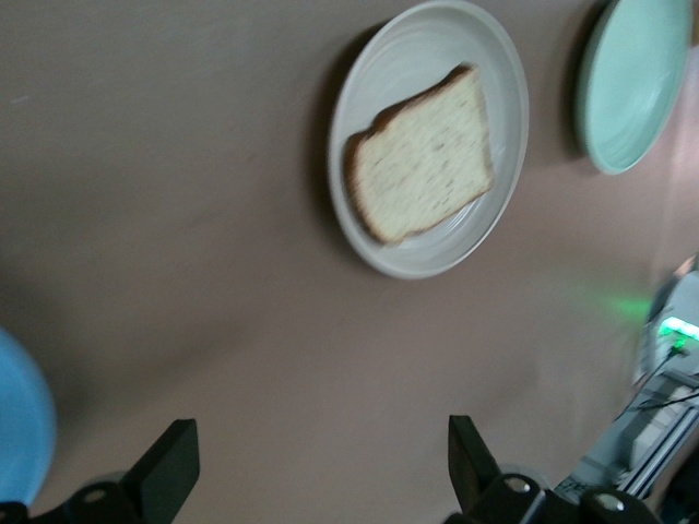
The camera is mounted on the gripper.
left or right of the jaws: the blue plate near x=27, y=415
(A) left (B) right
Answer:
A
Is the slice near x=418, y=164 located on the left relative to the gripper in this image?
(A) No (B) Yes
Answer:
A
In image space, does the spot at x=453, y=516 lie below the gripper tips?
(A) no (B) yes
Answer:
B
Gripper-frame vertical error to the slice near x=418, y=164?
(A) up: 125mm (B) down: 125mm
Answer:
A
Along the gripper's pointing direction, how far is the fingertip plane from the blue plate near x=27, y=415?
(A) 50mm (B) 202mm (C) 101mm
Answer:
A
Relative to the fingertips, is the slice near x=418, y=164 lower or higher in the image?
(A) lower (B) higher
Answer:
B
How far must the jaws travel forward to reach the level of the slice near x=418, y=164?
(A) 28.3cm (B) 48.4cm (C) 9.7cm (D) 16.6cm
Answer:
D
